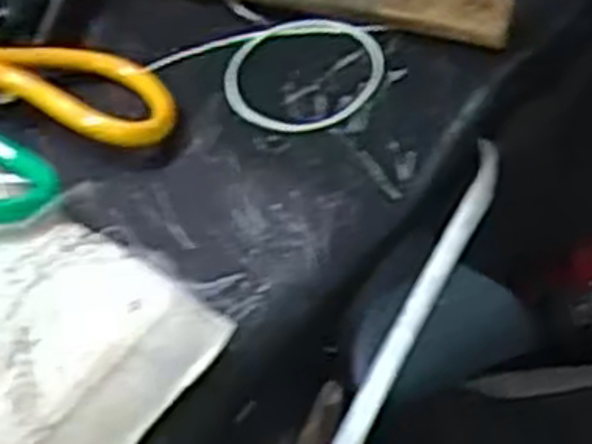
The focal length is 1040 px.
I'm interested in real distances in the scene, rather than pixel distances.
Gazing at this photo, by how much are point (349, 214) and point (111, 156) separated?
0.367 ft

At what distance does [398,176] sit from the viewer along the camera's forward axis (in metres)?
0.441

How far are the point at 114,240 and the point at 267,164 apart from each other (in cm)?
8.2

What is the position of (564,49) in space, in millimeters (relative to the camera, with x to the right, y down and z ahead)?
(135, -87, 513)

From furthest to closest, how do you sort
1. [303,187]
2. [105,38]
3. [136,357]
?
[105,38], [303,187], [136,357]

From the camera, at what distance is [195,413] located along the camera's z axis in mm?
395

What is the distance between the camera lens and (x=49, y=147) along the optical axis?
18.44 inches

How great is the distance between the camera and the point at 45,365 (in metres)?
0.372

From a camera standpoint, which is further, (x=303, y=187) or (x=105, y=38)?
(x=105, y=38)

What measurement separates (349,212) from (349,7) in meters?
0.115

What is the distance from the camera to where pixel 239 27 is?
51.6 centimetres

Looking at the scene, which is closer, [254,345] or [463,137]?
[254,345]

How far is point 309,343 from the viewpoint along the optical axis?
1.377 feet

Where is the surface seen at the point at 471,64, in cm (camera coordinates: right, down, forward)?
(8.1, -7.3, 47.7)

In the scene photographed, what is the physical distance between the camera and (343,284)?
1.370ft

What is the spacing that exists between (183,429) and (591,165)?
11.02 inches

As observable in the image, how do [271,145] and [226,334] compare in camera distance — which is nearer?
[226,334]

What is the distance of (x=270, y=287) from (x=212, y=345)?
3.8cm

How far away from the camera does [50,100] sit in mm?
465

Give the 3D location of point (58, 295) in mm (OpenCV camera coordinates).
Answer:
(-87, 27, 390)

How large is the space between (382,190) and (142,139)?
0.109m

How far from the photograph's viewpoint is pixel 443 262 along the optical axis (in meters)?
0.415

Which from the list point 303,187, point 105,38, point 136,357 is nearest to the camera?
point 136,357
